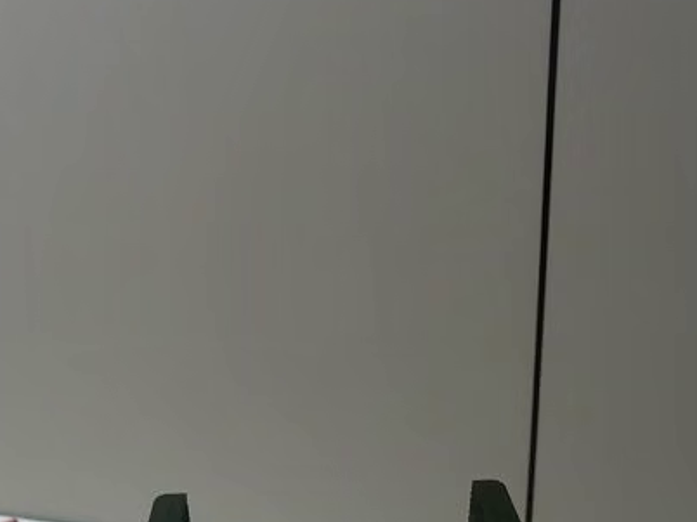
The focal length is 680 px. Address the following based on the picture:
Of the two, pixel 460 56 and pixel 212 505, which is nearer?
pixel 460 56

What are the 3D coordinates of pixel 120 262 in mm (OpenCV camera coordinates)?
(-172, 1, 508)

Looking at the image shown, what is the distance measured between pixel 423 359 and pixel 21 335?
0.33 metres

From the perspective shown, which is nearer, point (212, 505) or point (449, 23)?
point (449, 23)

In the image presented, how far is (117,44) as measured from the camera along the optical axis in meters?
0.47

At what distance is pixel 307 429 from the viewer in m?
0.51

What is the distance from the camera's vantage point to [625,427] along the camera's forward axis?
451 mm

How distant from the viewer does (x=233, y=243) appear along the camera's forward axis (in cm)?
48.3

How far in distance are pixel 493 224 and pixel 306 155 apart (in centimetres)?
13.0

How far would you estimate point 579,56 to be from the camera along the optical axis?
0.41 m

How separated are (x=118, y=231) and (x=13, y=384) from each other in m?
0.18

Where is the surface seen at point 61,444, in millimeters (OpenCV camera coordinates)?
(-247, 158, 566)

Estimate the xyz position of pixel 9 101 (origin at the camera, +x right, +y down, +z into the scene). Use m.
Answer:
(-0.248, -0.116, 0.494)

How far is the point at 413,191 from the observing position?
445 mm

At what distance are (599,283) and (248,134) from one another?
0.808 feet

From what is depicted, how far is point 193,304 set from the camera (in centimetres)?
50.3

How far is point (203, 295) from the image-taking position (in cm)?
49.9

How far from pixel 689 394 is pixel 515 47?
9.56 inches

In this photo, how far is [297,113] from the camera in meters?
0.45

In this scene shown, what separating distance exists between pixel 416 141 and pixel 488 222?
6.8 cm
